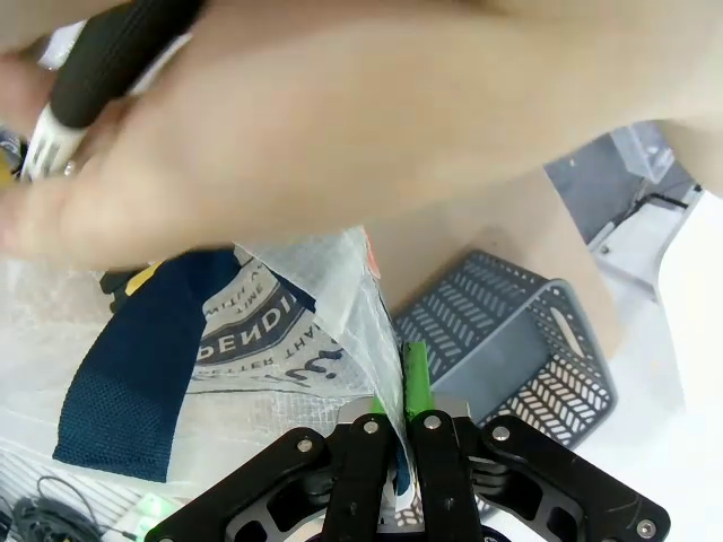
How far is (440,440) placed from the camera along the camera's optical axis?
0.306 ft

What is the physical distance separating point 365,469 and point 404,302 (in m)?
0.34

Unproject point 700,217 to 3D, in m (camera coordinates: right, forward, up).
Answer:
(0.550, 0.497, 0.102)

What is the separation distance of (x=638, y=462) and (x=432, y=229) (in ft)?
2.59

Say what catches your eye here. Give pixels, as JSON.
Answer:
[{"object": "basket", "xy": [508, 328]}]

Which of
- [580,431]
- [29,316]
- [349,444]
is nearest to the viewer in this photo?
[349,444]

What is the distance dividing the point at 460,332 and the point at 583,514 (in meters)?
0.26

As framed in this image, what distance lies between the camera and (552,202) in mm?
426

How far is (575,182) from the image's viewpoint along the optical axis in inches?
58.69

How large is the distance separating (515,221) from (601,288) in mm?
187

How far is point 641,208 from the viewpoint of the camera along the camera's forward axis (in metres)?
1.57

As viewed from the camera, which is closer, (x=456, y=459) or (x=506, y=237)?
(x=456, y=459)

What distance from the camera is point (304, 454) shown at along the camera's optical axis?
0.09m

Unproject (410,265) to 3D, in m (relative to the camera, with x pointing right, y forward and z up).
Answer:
(0.049, 0.408, 0.014)

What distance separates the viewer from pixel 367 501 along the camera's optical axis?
0.251ft

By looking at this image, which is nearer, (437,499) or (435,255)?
(437,499)

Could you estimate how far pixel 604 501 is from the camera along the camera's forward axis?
67mm

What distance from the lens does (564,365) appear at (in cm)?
47.2
